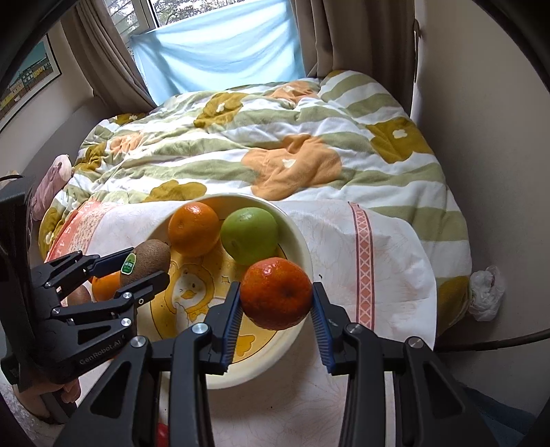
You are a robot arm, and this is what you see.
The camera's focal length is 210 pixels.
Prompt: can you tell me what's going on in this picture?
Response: a gripper holds an orange fruit over a plate with other fruit on a cloth-covered table, while another black gripper holds a brown fruit at the left and a bed with a floral cover sits behind.

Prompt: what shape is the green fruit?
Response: round

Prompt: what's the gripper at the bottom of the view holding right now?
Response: a round orange fruit

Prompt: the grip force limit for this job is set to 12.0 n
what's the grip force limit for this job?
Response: 12.0 n

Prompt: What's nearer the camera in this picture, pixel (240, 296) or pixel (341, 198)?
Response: pixel (240, 296)

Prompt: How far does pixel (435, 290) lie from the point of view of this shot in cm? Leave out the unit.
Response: 14.3

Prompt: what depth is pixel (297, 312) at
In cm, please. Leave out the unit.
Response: 9.7

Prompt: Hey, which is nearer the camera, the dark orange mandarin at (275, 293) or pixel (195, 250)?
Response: dark orange mandarin at (275, 293)

